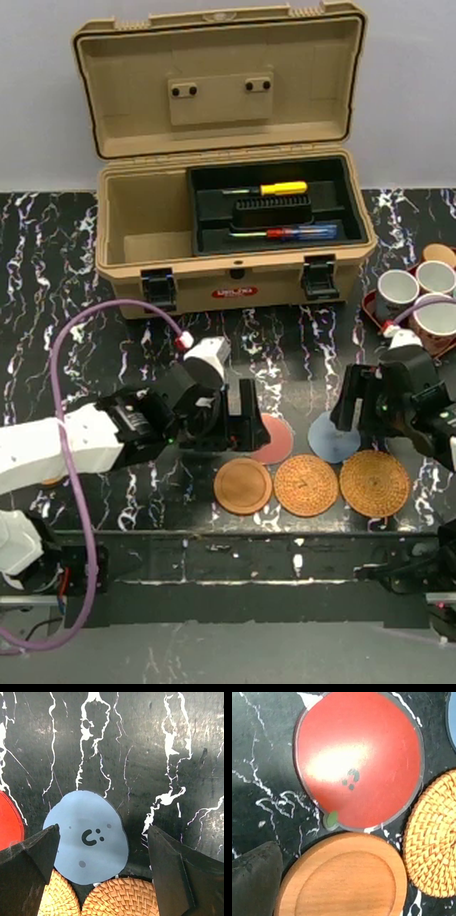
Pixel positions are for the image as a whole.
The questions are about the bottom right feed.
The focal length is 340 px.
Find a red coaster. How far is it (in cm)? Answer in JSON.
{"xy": [358, 757], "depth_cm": 19.8}
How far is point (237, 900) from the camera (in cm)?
10.4
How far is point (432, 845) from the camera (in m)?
0.24
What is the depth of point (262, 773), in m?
0.17
